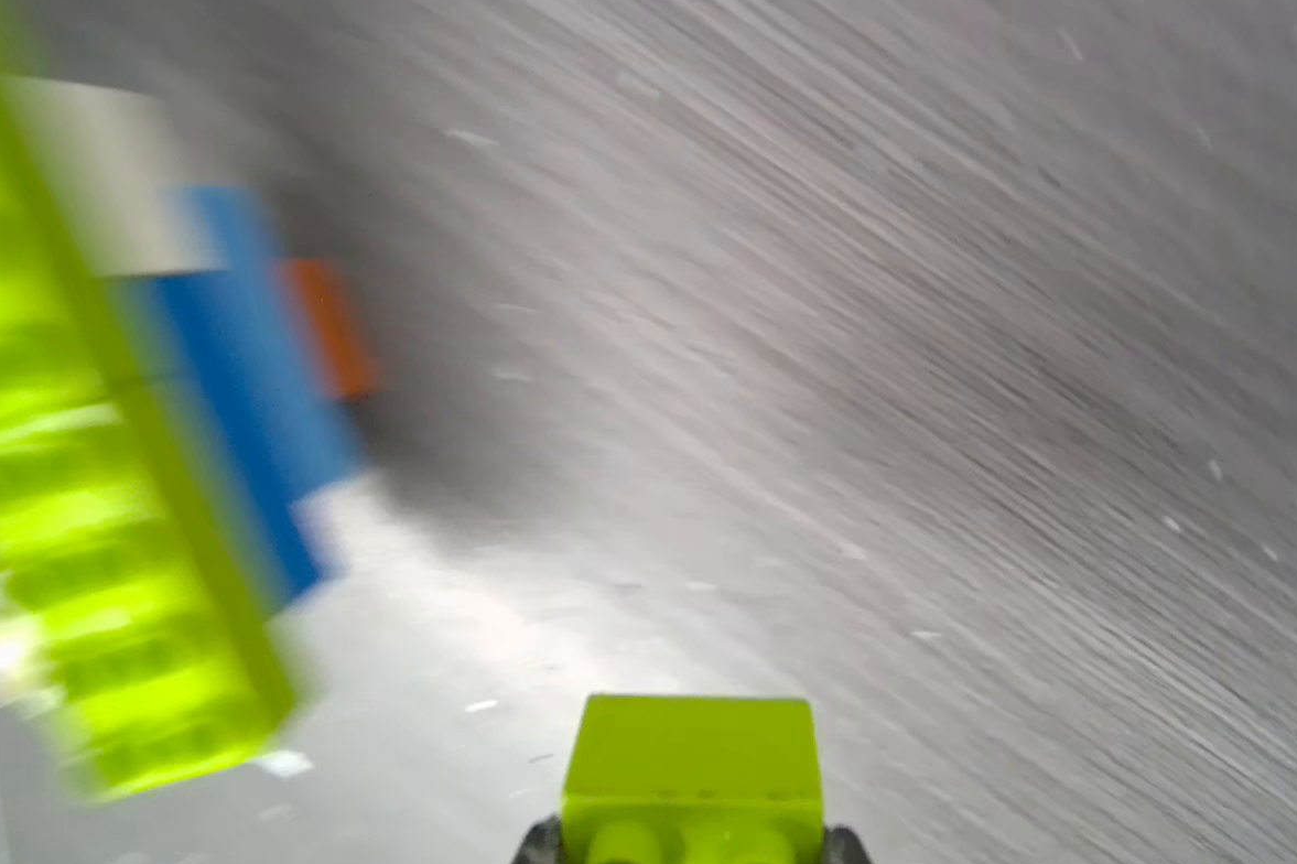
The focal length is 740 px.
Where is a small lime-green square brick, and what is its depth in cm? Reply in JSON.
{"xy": [693, 783], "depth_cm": 8.8}
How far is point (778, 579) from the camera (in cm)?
18.4
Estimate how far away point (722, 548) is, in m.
0.185
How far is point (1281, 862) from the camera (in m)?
0.173
